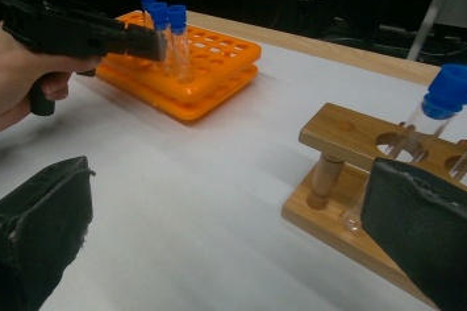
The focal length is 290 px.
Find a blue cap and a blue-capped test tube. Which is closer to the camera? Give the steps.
Blue cap: pixel (451, 88), depth ~ 11.4 cm
Blue-capped test tube: pixel (176, 11), depth ~ 23.7 cm
Depths: 11.4 < 23.7
Closer: blue cap
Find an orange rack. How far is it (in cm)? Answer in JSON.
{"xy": [222, 56], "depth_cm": 32.0}
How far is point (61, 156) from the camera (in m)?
0.290
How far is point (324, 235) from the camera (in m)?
0.195
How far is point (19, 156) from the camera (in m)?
0.296
